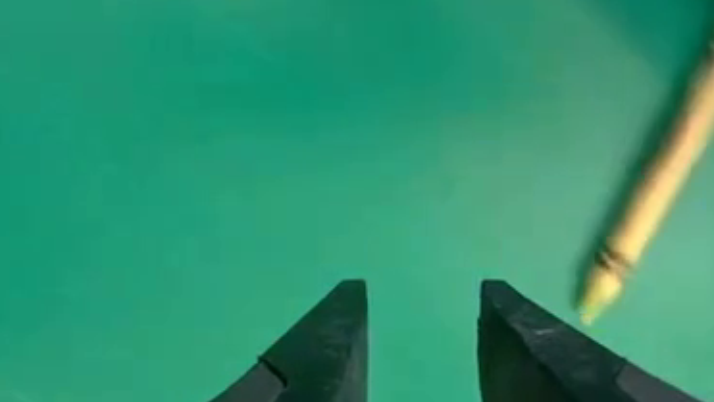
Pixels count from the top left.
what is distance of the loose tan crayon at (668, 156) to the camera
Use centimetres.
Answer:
16.2 centimetres
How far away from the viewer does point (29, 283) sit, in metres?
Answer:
0.185 metres
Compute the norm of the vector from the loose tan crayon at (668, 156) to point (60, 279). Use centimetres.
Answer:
17.4 centimetres
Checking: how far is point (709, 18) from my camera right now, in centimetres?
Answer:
15.6 centimetres
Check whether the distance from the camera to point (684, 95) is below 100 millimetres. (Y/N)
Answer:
N
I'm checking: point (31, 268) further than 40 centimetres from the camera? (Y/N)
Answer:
N
